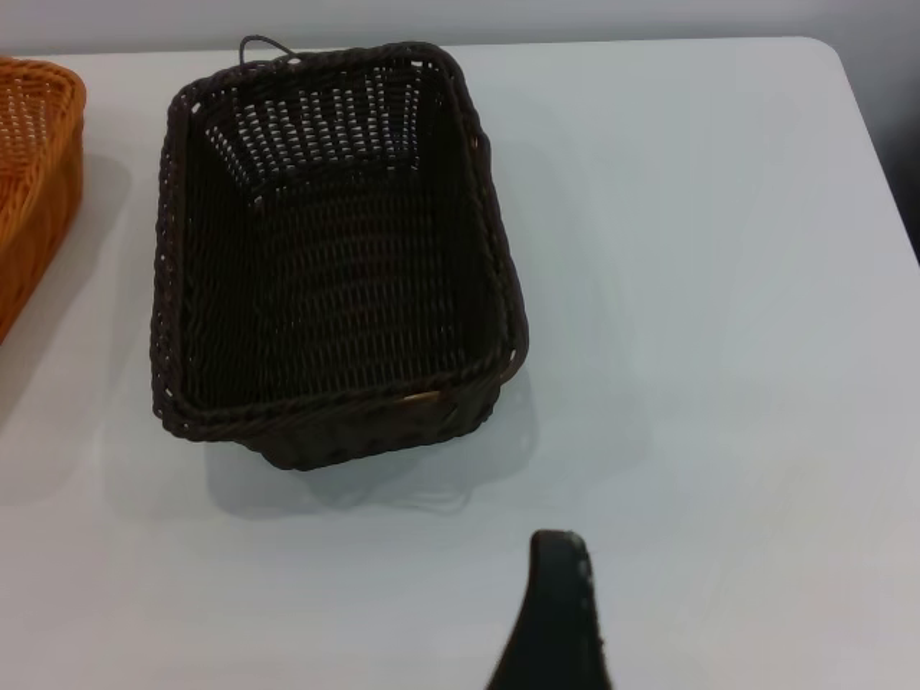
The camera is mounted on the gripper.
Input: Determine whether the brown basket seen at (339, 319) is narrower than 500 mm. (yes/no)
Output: Yes.
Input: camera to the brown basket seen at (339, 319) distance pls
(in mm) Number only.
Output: 564
